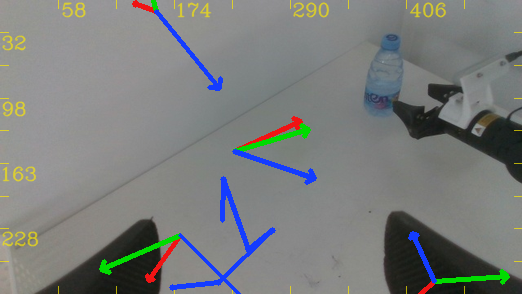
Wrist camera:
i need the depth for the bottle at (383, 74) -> ~26.2 inches
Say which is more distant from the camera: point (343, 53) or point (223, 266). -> point (343, 53)
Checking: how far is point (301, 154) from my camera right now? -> ~27.9 inches
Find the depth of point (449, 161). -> ~25.3 inches
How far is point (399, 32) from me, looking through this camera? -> ~39.5 inches
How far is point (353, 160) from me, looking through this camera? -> ~26.6 inches
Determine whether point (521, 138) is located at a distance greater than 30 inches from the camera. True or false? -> false
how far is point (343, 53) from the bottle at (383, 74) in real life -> ~10.0 inches
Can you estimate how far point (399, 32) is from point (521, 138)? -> ~24.5 inches
